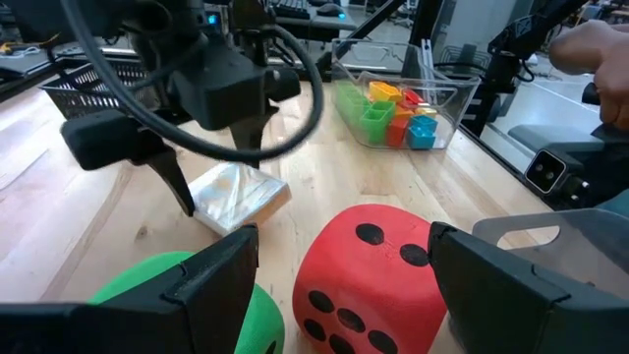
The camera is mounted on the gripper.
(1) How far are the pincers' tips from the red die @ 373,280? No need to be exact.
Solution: About 0.06 meters.
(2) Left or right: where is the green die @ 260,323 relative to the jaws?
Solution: Left.
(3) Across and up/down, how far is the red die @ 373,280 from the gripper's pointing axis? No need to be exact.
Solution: 0.02 meters right and 0.05 meters down.
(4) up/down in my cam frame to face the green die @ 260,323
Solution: Down.
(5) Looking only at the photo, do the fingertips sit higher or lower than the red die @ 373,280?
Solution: Higher.
